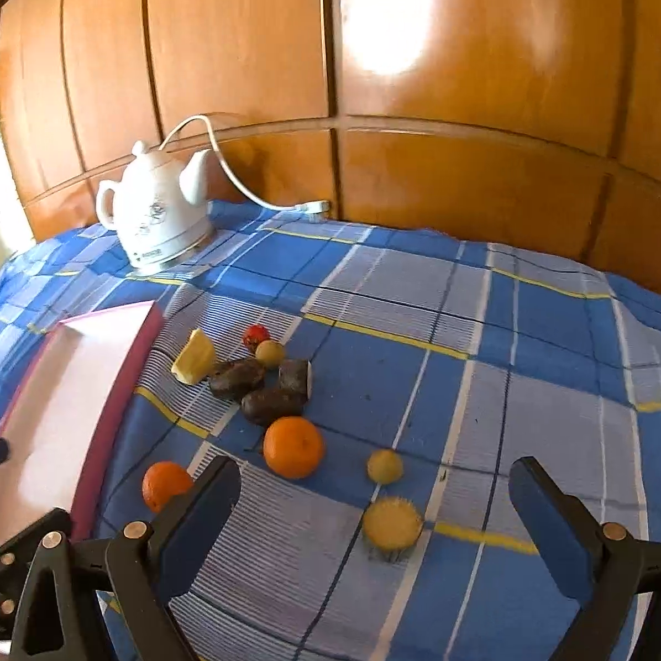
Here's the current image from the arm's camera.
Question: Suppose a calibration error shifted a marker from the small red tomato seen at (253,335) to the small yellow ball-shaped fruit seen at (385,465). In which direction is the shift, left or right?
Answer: right

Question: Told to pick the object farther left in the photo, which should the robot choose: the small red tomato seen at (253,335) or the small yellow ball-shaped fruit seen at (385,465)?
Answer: the small red tomato

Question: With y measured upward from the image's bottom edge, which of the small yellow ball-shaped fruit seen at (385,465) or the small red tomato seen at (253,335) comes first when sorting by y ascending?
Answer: the small yellow ball-shaped fruit

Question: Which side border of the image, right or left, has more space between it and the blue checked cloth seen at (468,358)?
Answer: left

